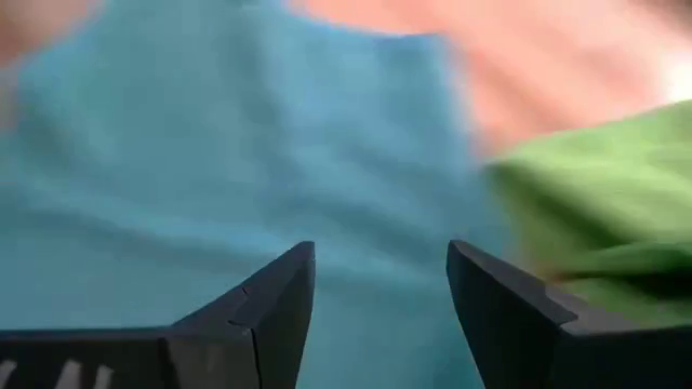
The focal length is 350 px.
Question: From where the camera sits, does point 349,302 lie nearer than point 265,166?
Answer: yes

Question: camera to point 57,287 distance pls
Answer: 6.3 inches

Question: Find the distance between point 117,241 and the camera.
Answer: 6.6 inches

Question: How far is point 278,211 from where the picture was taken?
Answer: 6.6 inches

